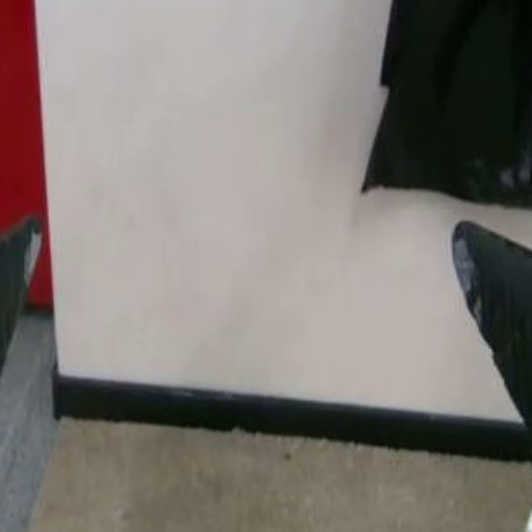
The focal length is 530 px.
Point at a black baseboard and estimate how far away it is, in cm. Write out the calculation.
Position in the image: (81, 398)
Endpoints: (54, 391), (531, 449)
Apparent span = √((531 − 54)² + (449 − 391)²) = 481 px
True span ≈ 68.7 cm
Distance from the camera = focal length × true span ÷ apparent span = 530 × 68.7 ÷ 481 = 75.7 cm
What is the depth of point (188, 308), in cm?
70.2
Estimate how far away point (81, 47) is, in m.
0.58
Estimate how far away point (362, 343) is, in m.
0.71
